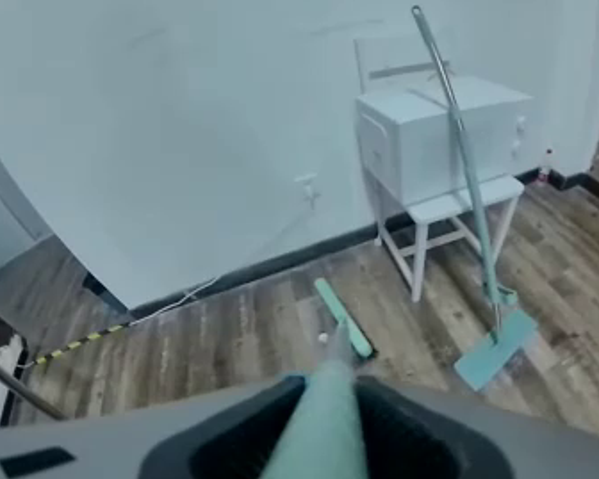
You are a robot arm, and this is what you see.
In terms of distance to the camera, which is greater: point (539, 414) or point (462, 314)?
point (462, 314)
Report the depth value at point (558, 408).
around 511 millimeters
Depth of point (223, 344) from the viewer?
around 1071 millimeters
How far is point (443, 355) from where the picture was taken?
around 784 millimeters
Between point (412, 114) and point (211, 180), which is nearer the lens?
point (412, 114)
How far is point (462, 314) from point (443, 355)?
around 183 millimeters
Compute the norm of the vector from point (223, 344) to point (412, 114).
around 1064 millimeters
dist point (211, 180) to point (558, 408)?
around 1390 millimeters
